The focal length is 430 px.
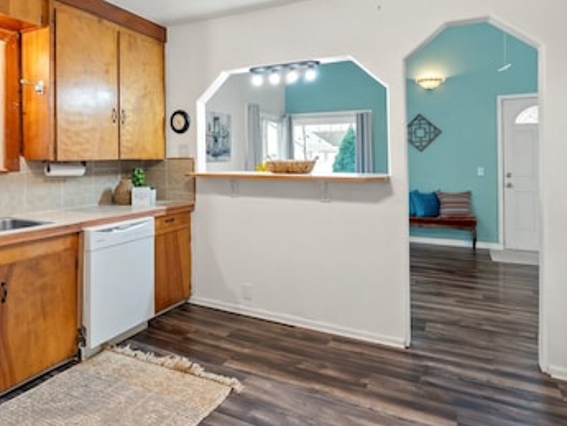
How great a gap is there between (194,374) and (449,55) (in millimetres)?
5588

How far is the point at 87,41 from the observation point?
292 cm

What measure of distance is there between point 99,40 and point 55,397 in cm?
243

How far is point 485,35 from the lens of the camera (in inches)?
234

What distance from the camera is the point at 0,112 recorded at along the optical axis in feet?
8.98

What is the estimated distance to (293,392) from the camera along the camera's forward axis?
2.54 meters

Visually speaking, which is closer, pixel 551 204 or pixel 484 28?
pixel 551 204

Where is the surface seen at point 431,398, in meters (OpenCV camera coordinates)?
(0.78, 0.99, 2.53)

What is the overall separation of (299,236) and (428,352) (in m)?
1.18

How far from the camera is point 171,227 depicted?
358cm

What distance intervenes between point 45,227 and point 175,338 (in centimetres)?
126

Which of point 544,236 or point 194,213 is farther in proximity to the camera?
point 194,213

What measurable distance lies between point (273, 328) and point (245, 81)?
399cm

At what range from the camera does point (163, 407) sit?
7.58ft

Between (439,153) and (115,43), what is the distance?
4.85 metres

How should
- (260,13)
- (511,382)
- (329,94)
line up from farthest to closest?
1. (329,94)
2. (260,13)
3. (511,382)

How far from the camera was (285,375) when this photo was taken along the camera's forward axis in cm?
272

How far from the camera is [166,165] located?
12.7 ft

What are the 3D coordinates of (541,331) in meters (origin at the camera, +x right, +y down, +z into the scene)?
(1.57, 0.71, 2.91)

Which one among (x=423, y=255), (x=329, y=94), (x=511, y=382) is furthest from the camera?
(x=329, y=94)

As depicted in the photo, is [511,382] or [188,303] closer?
[511,382]

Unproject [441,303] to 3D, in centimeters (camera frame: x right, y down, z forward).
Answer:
(137, 78, 409)

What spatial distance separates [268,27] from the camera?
3.33m
